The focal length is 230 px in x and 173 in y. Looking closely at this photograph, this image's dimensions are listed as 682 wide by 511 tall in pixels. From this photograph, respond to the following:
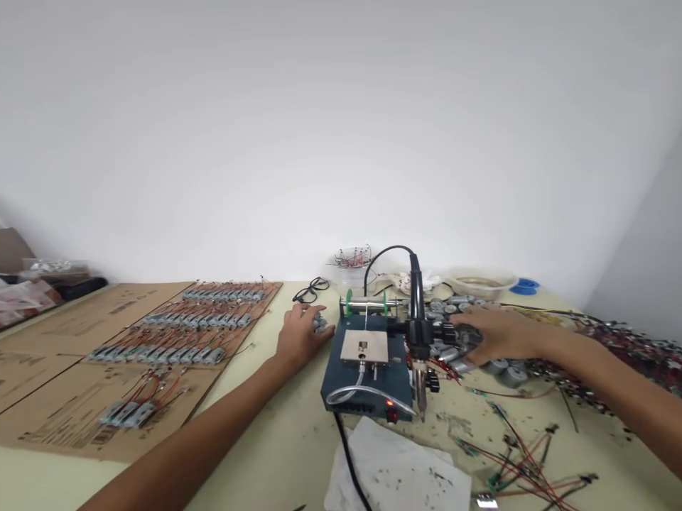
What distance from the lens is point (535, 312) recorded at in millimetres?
486

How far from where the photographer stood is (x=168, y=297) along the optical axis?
2.283 feet

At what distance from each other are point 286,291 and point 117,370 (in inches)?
15.93

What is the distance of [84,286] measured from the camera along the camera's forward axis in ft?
2.619

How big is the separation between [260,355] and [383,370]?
0.862ft

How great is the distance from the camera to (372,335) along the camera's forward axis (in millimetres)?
362

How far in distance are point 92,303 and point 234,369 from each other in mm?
687

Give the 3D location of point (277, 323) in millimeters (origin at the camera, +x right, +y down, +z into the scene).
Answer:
(-153, 217, 551)

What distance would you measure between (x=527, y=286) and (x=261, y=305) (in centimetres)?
64.3

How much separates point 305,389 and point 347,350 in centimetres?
12.9

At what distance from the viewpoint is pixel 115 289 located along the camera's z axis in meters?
0.827

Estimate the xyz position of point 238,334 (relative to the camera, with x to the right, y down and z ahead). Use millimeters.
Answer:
(-223, 229, 494)

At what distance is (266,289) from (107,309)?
19.22 inches

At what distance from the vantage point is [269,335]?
19.80 inches

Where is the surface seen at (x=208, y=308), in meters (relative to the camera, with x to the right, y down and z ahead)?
(-0.351, 0.188, 0.595)

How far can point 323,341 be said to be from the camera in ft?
1.419

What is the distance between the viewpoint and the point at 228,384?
0.393 meters

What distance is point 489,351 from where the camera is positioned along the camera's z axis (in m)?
0.326
